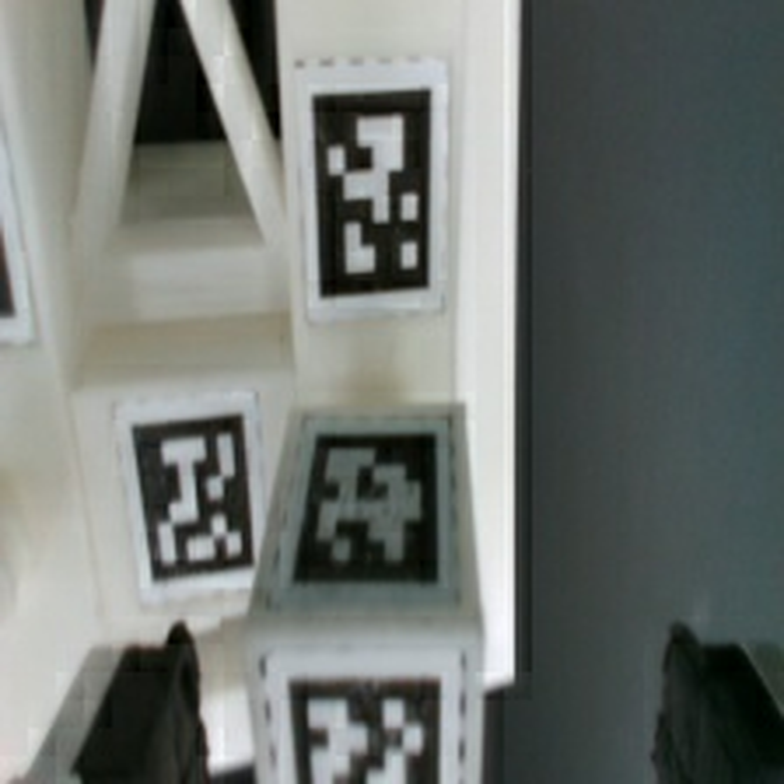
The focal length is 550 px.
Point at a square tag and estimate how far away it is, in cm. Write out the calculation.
Position in the image: (190, 467)
Endpoints: (132, 503), (261, 488)
Size in the image = sqrt((261 - 132)^2 + (503 - 488)^2) = 130 px
Actual size ≈ 2.5 cm
Depth = focal length * actual size / size in the image = 550 * 2.5 / 130 = 10.6 cm
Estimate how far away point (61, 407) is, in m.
0.10
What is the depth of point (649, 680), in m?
0.28
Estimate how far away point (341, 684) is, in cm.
7.4
